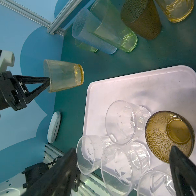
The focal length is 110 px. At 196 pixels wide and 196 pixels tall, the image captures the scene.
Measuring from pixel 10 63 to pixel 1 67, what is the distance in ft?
0.070

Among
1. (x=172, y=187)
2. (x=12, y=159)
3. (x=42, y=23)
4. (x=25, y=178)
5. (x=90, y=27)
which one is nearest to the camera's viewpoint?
(x=172, y=187)

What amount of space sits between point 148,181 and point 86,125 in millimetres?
318

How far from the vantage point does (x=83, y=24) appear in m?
0.319

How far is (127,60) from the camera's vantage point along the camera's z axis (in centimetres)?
34.0

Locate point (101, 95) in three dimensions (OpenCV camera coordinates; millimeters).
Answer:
(19, -9, 417)

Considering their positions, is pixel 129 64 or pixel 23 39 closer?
pixel 129 64

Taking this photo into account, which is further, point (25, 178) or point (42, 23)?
point (42, 23)

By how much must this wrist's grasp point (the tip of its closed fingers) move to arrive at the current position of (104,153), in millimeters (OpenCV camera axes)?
(-2, 67, 154)

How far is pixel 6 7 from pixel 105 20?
2.412ft

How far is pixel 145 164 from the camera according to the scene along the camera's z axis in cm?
24.4

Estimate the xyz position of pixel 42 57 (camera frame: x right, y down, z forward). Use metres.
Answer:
(-0.342, -0.249, 0.778)

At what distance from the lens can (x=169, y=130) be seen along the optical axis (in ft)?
0.714

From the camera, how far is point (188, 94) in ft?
0.642

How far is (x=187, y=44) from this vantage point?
206 mm

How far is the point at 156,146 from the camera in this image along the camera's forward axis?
18.8 cm

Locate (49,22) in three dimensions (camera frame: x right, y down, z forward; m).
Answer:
(-0.311, -0.473, 0.787)

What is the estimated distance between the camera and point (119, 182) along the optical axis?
240mm

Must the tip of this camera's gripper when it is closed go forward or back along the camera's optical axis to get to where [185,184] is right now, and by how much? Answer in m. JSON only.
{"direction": "back", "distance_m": 0.024}

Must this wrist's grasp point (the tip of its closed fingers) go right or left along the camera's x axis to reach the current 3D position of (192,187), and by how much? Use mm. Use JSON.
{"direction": "right", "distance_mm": 38}

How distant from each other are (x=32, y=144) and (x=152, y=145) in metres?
0.755

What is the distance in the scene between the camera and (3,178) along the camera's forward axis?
694 mm

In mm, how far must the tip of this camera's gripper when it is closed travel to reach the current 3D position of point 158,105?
198

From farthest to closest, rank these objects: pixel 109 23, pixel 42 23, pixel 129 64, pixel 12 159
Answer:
pixel 42 23
pixel 12 159
pixel 129 64
pixel 109 23

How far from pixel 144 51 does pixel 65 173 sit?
0.314 m

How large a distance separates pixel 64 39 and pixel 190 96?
2.767ft

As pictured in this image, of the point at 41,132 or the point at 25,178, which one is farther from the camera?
the point at 41,132
